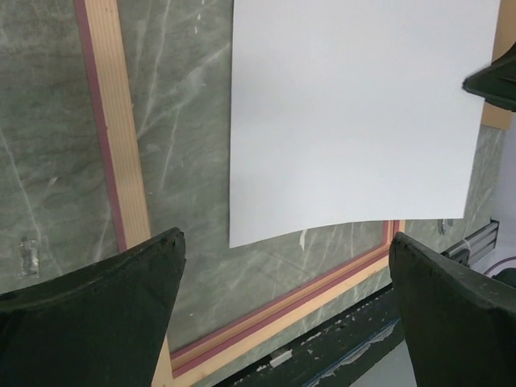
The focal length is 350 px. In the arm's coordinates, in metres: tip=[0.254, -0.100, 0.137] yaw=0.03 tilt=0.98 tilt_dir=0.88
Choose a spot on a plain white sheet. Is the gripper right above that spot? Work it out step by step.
Plain white sheet: pixel (355, 118)
Spot straight below the gripper: (160, 190)
Offset right in the image ≈ 0.191 m
Offset up in the image ≈ 0.050 m
Image right, in the arm's axes = (cos(yaw), sin(yaw)) = (cos(0.03), sin(0.03)) = (1.000, 0.030)
Image up, in the arm's axes = (-sin(yaw), cos(yaw)) = (-0.030, 1.000)
Move = offset right · image right + offset up · image up = 0.191 · (1.000, 0.030) + 0.050 · (-0.030, 1.000) = (0.190, 0.056) m
Target = tip + move = (0.254, -0.100) + (0.190, 0.056) = (0.444, -0.044) m
Distance to move = √(0.190² + 0.056²) = 0.198 m
Lined up (within 0.02 m)? 0.198 ≥ 0.02, so no
